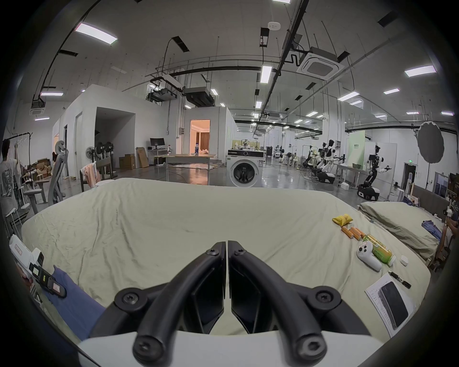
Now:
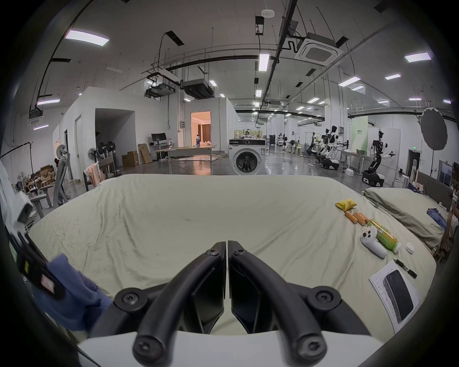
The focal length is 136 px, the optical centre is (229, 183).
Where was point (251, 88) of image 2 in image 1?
[251, 99]
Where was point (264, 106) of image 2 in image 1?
[263, 118]
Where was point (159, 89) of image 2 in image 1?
[161, 94]
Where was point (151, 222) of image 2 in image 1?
[150, 231]
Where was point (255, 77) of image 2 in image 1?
[256, 89]
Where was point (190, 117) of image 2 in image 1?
[190, 125]
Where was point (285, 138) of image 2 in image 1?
[282, 150]
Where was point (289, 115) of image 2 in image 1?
[287, 127]
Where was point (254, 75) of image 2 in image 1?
[255, 86]
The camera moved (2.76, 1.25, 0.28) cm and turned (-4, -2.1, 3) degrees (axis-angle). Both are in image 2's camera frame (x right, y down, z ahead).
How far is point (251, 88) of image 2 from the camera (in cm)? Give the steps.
In image 1: (251, 99)
Lens distortion: too large to triangulate
Depth ≈ 740.1 cm
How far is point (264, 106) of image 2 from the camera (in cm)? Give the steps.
In image 1: (263, 118)
Lens distortion: too large to triangulate
Depth ≈ 721.9 cm
